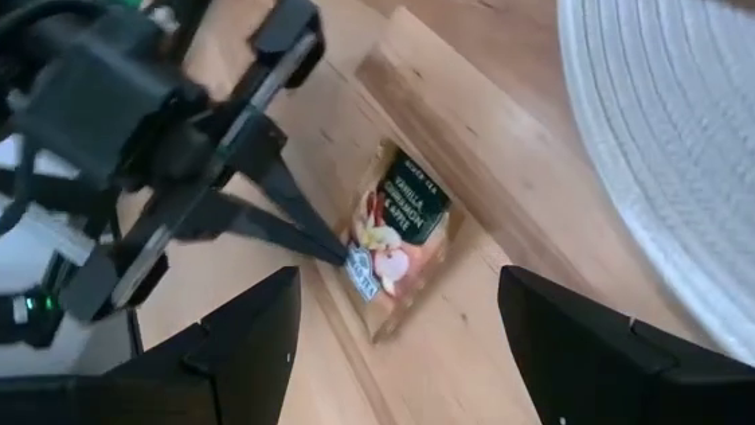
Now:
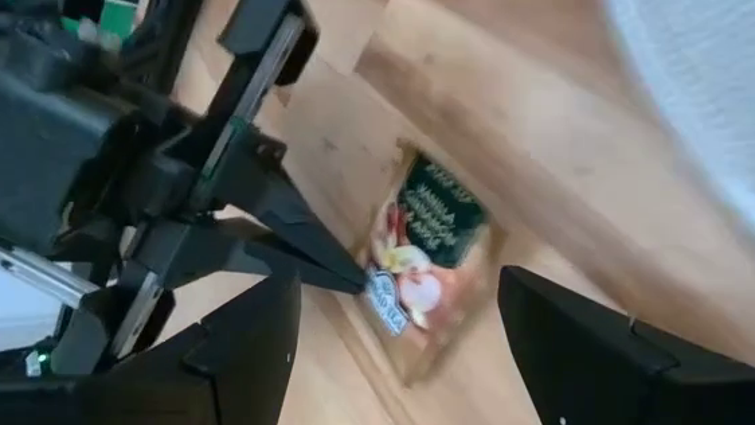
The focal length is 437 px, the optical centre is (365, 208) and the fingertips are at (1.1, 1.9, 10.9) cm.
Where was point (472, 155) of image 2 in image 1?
[442, 159]
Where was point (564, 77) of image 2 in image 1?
[523, 109]
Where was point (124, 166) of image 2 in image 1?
[158, 130]
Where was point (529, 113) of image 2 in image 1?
[493, 133]
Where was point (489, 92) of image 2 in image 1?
[463, 110]
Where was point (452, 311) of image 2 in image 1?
[416, 280]
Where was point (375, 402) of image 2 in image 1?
[344, 357]
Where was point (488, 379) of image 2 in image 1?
[439, 339]
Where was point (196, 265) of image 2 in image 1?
[204, 225]
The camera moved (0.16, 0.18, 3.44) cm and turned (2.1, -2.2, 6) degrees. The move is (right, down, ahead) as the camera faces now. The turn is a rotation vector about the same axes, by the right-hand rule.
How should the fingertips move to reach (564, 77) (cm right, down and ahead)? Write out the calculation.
In image 1: (523, 109)
Lens distortion: small
Corrected for the turn = (523, 109) rotated by (-2.1, 2.2, -6) degrees = (530, 108)
Parallax in x = 530 − 564 = -34 px
Pixels from centre = 530 − 365 = 165 px
Depth = (focal length × move right − pixels from centre × move ahead) / parallax = (437 × 0.16 − 165 × 3.44) / (-34) = (69.92 − 567.6) / (-34) = -497.68 / (-34) = 14.6 cm
Right of the camera = (x − centre x) × depth / focal length = (564 − 365) × 14.6 / 437 = 6.6 cm
Down from the camera = (y − centre y) × depth / focal length = (77 − 208) × 14.6 / 437 = -4.4 cm
From the fingertips = (right, down, depth) − fingertips = (6.6, -4.4, 14.6) − (1.1, 1.9, 10.9) = (5.5, -6.3, 3.7) cm
Between the fingers? no
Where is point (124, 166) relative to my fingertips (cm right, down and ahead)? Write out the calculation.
In image 1: (158, 130)
Lens distortion: small
Corrected for the turn = (158, 130) rotated by (-2.1, 2.2, -6) degrees = (173, 168)
Parallax in x = 173 − 124 = 49 px
Pixels from centre = 173 − 365 = -192 px
Depth = (focal length × move right − pixels from centre × move ahead) / parallax = (437 × 0.16 − (-192) × 3.44) / 49 = (69.92 − (-660.48)) / 49 = 730.4 / 49 = 14.9 cm
Right of the camera = (x − centre x) × depth / focal length = (124 − 365) × 14.9 / 437 = -8.2 cm
Down from the camera = (y − centre y) × depth / focal length = (166 − 208) × 14.9 / 437 = -1.4 cm
From the fingertips = (right, down, depth) − fingertips = (-8.2, -1.4, 14.9) − (1.1, 1.9, 10.9) = (-9.3, -3.3, 4.0) cm
Between the fingers? no
